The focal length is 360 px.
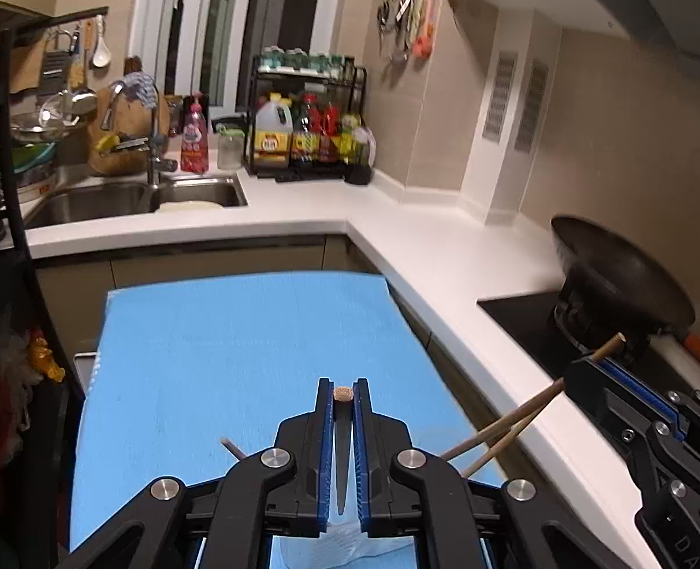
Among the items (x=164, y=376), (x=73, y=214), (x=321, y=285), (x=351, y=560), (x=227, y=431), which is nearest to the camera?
(x=351, y=560)

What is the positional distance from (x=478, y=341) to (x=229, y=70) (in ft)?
4.142

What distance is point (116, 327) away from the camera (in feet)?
1.618

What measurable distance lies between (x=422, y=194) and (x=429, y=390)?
73.0 centimetres

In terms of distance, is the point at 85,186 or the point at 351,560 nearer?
the point at 351,560

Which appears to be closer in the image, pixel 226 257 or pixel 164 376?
pixel 164 376

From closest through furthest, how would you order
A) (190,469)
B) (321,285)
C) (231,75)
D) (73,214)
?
(190,469)
(321,285)
(73,214)
(231,75)

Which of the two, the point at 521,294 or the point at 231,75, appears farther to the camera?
the point at 231,75

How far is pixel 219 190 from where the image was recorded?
1.089 metres

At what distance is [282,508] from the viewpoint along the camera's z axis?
63 mm

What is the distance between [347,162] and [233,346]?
89.1 centimetres

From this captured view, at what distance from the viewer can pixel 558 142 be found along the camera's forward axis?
88.0cm

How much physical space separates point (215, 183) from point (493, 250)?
0.891 meters

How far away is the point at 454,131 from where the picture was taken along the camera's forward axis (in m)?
0.990

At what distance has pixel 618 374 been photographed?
0.358ft

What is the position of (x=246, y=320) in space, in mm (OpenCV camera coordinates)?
(-166, 58, 556)

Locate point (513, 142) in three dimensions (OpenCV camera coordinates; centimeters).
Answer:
(48.5, -42.3, 91.8)

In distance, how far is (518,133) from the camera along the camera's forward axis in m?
0.905

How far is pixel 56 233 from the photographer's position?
0.630 metres

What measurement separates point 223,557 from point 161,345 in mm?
513

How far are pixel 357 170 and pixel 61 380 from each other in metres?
1.131

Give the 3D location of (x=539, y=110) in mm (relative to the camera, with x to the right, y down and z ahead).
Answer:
(575, -535, 880)

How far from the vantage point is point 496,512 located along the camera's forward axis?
60mm
